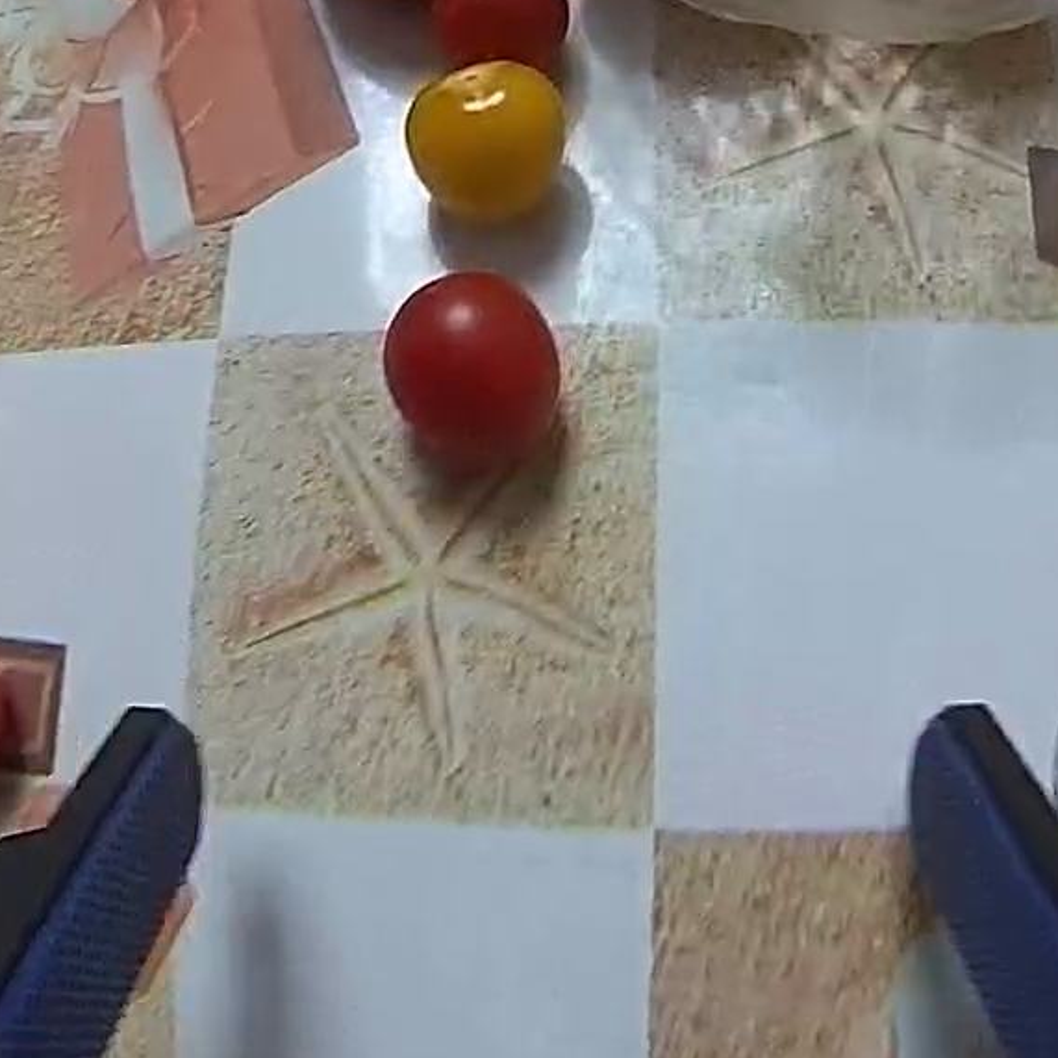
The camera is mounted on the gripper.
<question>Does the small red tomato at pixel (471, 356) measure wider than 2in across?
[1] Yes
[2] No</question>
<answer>[2]</answer>
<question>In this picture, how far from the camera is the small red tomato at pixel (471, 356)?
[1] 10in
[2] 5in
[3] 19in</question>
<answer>[2]</answer>
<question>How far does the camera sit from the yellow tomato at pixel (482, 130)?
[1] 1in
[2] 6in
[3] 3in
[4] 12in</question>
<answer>[2]</answer>
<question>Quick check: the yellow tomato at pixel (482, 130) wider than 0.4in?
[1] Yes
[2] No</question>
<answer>[1]</answer>
